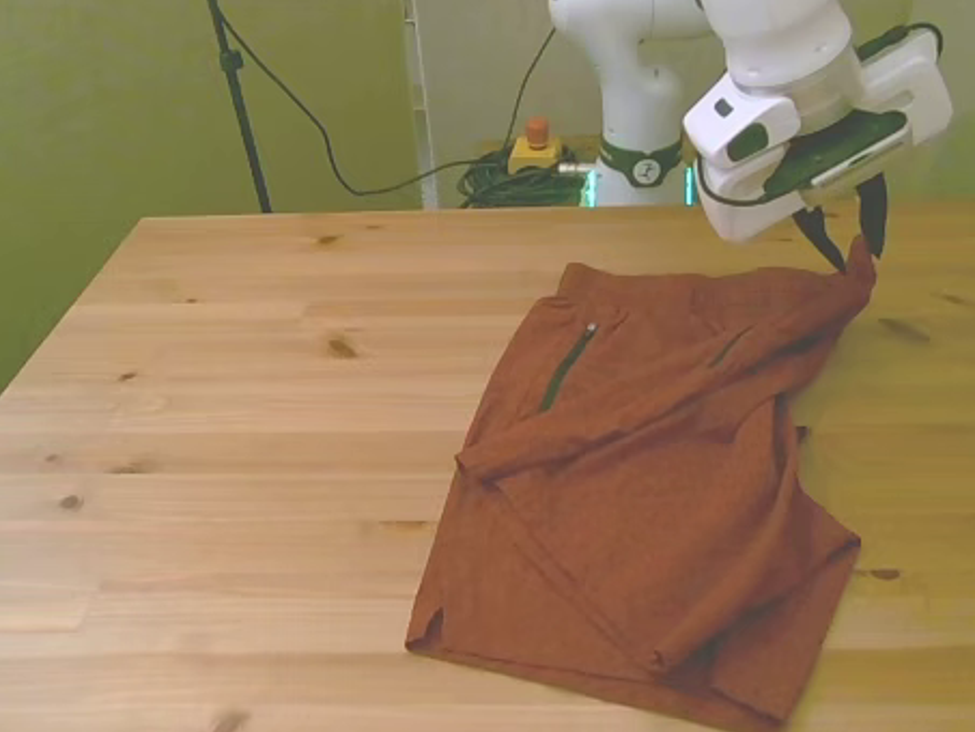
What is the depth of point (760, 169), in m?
0.641
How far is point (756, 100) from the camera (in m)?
0.597
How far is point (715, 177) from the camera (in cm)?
62.8
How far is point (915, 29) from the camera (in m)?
0.613
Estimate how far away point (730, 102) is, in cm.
62.1
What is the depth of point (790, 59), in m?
0.566
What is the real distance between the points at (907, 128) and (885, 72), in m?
0.054
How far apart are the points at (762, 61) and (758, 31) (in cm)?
2.6
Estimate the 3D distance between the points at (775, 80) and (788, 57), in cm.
1.8
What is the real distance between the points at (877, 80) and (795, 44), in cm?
9.5
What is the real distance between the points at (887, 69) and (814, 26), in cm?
9.4
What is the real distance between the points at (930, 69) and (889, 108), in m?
0.037
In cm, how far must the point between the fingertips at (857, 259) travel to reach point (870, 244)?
2.3
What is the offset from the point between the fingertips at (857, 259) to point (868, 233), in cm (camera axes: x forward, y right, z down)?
-2.9, -0.3, -2.1
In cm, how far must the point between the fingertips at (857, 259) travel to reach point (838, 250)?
3.6
